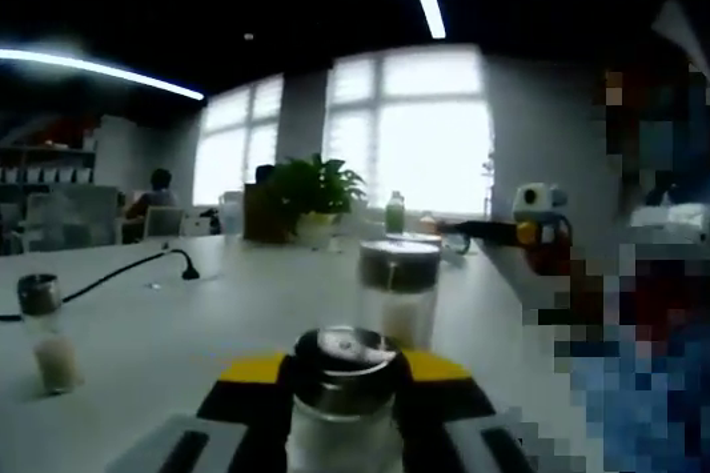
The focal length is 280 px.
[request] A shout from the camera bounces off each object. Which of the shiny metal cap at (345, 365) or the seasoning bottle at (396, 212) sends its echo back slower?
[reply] The seasoning bottle.
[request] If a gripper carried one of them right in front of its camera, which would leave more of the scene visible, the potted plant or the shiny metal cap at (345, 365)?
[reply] The shiny metal cap.
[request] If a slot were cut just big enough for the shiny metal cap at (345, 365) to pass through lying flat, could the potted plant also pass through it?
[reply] No.
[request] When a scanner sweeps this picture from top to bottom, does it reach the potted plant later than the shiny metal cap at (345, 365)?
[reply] No.
